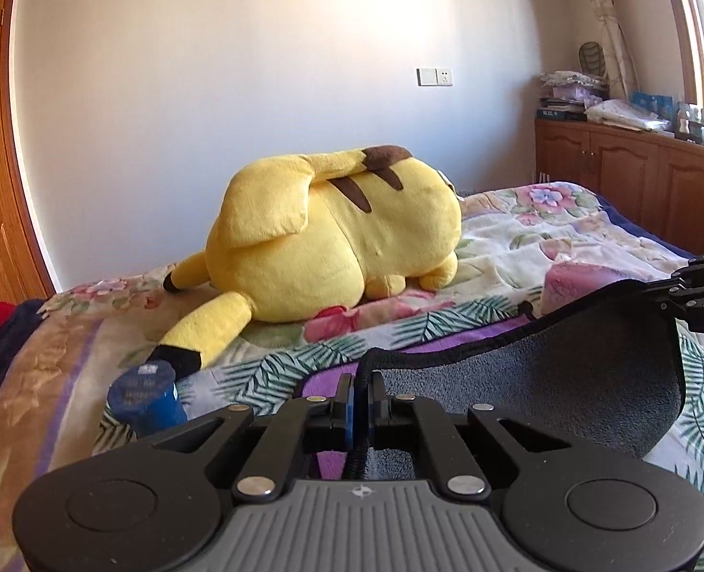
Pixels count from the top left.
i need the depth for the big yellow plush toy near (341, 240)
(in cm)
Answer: The distance between the lens and the big yellow plush toy near (341, 240) is 45.8 centimetres.
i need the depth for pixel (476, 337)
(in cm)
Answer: The distance between the lens and pixel (476, 337) is 35.1 centimetres.
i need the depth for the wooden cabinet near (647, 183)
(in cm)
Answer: The distance between the lens and the wooden cabinet near (647, 183) is 95.7 centimetres.
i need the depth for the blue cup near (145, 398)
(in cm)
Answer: The distance between the lens and the blue cup near (145, 398) is 23.4 centimetres.
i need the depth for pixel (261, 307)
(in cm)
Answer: The distance between the lens and pixel (261, 307) is 42.6 centimetres.
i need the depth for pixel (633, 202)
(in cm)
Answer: The distance between the lens and pixel (633, 202) is 105.0 centimetres.
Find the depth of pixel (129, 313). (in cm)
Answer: The estimated depth of pixel (129, 313) from the camera is 51.7 centimetres.
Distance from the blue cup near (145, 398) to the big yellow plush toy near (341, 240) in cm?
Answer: The real-world distance between the big yellow plush toy near (341, 240) and the blue cup near (145, 398) is approximately 30.5 centimetres.
